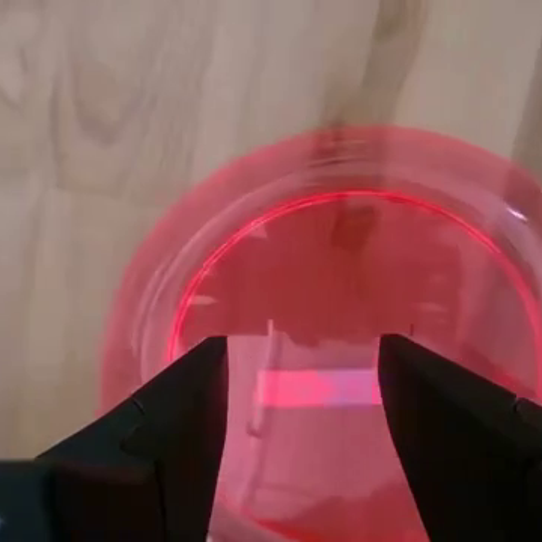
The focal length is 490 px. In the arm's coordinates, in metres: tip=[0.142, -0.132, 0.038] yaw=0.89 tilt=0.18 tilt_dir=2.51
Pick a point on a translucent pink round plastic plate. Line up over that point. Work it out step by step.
Translucent pink round plastic plate: pixel (374, 301)
Where the gripper would land: (288, 310)
Offset right in the picture ≈ 0.027 m
Offset up in the picture ≈ 0.003 m
Picture right, in the arm's axes = (cos(yaw), sin(yaw)) = (cos(0.89), sin(0.89)) = (0.629, 0.777)
Picture up, in the arm's axes = (-sin(yaw), cos(yaw)) = (-0.777, 0.629)
Move = offset right × picture right + offset up × picture up = 0.027 × (0.629, 0.777) + 0.003 × (-0.777, 0.629) = (0.015, 0.023) m
Goal = tip + move = (0.142, -0.132) + (0.015, 0.023) = (0.157, -0.109) m
Length of the move = √(0.015² + 0.023²) = 0.027 m
Lined up already (within 0.02 m)? 0.027 ≥ 0.02, so no
